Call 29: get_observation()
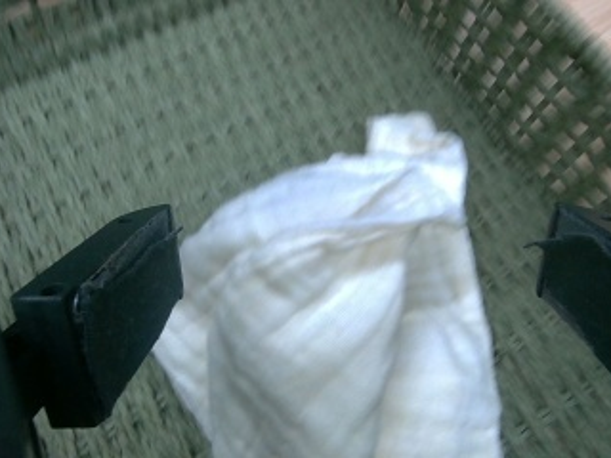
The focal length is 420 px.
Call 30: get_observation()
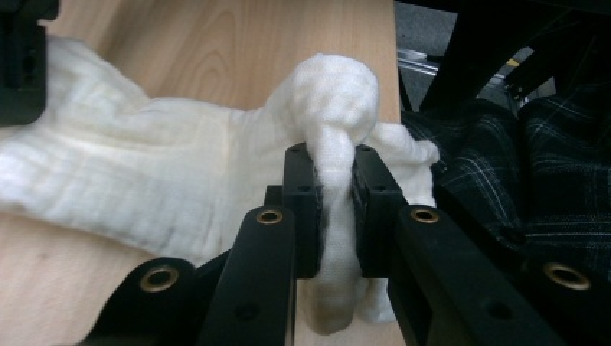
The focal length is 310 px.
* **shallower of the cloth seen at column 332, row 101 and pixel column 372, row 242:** pixel column 372, row 242
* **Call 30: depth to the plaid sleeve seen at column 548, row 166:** 0.228 m
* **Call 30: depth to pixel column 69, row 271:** 0.125 m
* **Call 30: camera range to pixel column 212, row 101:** 0.172 m
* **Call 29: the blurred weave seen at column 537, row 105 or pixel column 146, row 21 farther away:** pixel column 146, row 21
